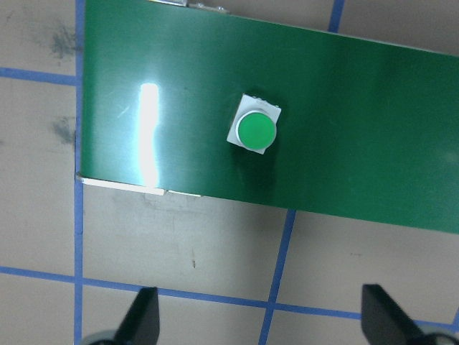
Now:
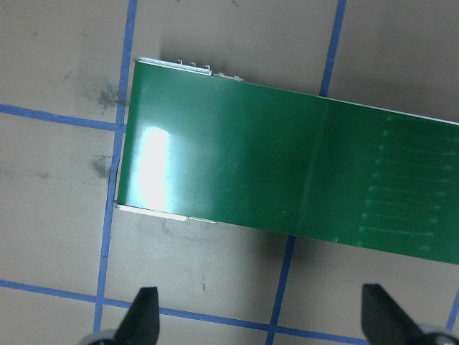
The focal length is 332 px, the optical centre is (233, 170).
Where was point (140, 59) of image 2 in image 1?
out of view
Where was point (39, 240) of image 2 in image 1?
[2, 217]
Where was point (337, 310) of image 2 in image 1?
[343, 284]
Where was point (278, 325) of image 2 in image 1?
[277, 302]
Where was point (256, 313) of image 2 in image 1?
[252, 291]
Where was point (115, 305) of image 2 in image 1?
[97, 285]
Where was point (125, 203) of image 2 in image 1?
[90, 175]
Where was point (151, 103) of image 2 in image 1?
[111, 47]
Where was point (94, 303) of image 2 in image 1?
[72, 284]
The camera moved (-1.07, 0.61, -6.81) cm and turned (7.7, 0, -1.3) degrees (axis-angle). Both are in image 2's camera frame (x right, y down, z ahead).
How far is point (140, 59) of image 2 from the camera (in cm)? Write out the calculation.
Same point in image 1: out of view, so can't triangulate
Depth: about 33.6 cm
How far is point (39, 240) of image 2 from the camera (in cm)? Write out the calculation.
Same point in image 1: (2, 217)
Lens distortion: small
With the camera's turn undone = (2, 217) rotated by (-7.7, 0, 1.3) degrees = (-6, 258)
Disparity in x = -6 - 39 = -45 px
Pixels from centre = -6 - 233 = -239 px
Depth = (focal length * move right - pixels from centre * move ahead) / disparity = (332 * (-1.07) - (-239) * (-6.81)) / (-45) = (-355.24 - 1627.59) / (-45) = -1982.83 / (-45) = 44.1 cm
